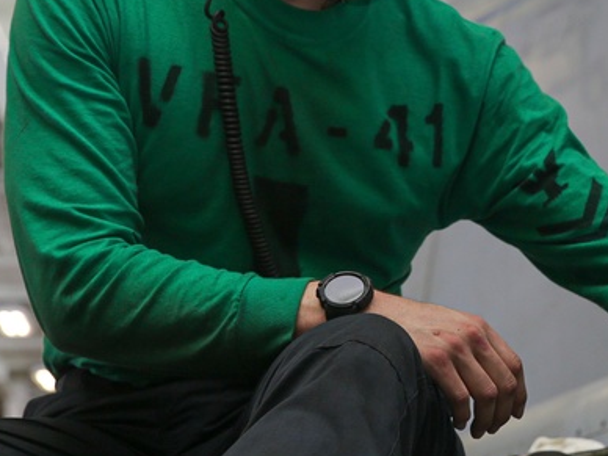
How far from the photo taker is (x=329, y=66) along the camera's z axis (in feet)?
5.71

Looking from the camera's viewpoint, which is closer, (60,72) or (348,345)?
(348,345)

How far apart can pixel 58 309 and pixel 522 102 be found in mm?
707

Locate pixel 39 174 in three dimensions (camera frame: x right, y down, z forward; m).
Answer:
(-0.27, -0.06, 1.52)

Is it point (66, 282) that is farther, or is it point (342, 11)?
point (342, 11)

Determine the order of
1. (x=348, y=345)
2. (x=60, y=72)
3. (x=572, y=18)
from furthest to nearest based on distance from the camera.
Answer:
(x=572, y=18) > (x=60, y=72) > (x=348, y=345)

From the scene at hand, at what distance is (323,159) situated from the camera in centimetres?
170

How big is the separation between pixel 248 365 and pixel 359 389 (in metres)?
0.20

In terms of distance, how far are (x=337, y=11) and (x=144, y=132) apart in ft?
0.97

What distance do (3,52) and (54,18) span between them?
7517 mm

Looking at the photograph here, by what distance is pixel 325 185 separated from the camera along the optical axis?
171 cm

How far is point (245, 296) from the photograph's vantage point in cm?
142

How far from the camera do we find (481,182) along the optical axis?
185 centimetres

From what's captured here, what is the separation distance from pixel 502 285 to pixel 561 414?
1.28 ft

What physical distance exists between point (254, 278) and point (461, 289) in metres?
2.59

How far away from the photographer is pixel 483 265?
3.96 m

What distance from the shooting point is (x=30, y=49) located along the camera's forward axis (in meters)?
1.59

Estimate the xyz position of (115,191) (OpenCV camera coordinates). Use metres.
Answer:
(-0.20, -0.04, 1.53)

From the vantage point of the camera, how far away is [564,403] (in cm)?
385

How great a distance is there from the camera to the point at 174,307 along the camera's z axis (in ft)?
4.64

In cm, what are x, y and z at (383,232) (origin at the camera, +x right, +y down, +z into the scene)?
(10, 1, 175)

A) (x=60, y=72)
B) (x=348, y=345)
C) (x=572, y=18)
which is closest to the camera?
(x=348, y=345)

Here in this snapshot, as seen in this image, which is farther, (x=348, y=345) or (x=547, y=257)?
(x=547, y=257)
